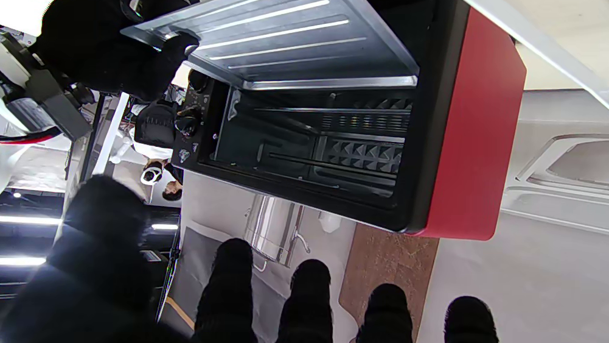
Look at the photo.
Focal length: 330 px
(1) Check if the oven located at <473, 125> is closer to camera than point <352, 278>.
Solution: Yes.
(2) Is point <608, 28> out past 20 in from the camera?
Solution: No.
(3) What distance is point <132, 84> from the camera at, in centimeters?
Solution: 30.2 cm.
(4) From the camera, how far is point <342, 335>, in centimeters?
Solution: 56.9 cm.
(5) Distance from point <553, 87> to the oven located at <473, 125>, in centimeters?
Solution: 24.8 cm.
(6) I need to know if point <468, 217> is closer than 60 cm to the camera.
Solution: Yes.
